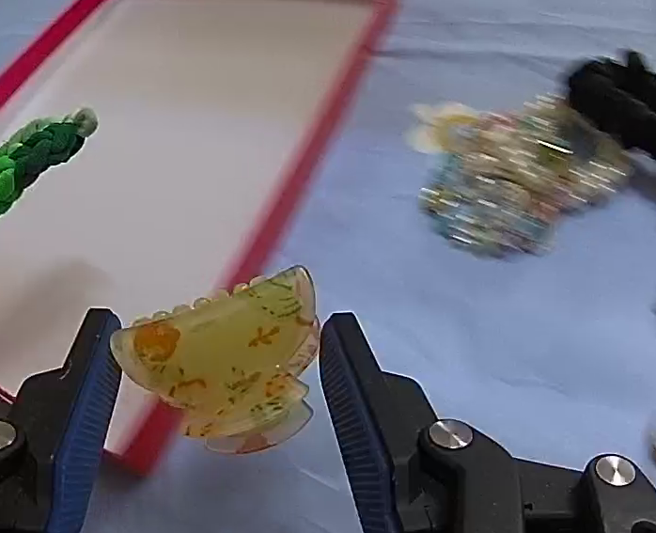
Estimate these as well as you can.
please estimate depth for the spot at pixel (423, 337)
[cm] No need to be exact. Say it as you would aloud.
Twenty centimetres

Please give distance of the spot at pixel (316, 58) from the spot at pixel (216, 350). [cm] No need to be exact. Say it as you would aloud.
Twenty-three centimetres

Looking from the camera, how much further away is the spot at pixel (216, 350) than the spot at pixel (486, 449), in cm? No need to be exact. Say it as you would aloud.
Three centimetres

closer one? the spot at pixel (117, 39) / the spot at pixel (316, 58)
The spot at pixel (316, 58)

